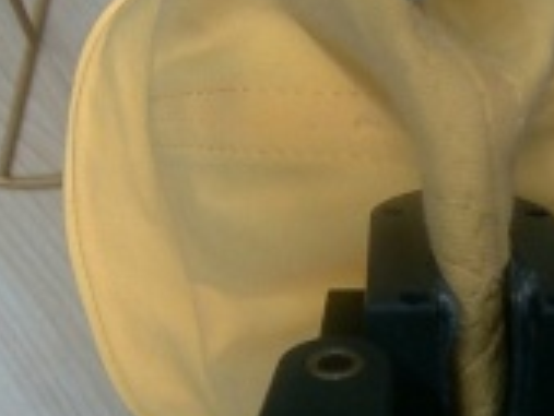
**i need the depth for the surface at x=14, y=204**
~0.365 metres

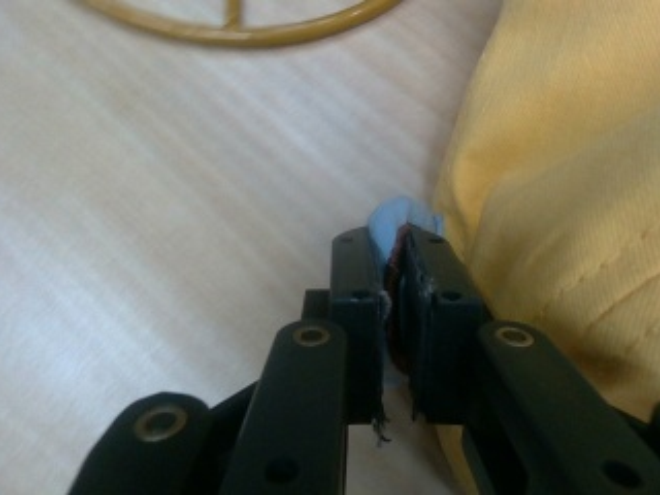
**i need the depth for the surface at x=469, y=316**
~0.076 metres

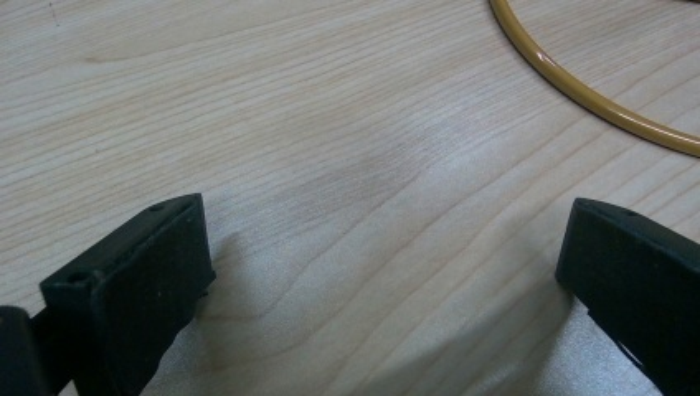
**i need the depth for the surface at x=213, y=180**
~0.104 metres

